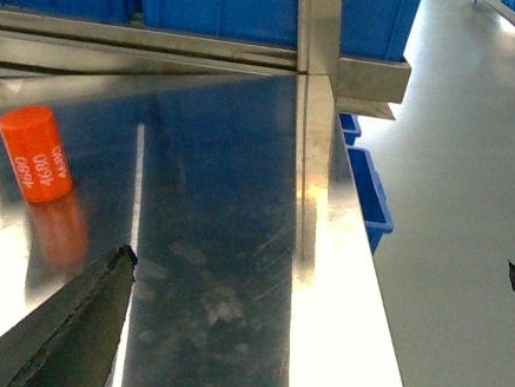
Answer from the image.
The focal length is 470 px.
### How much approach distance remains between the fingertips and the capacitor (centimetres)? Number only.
29.3

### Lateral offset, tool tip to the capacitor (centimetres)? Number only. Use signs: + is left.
23.5

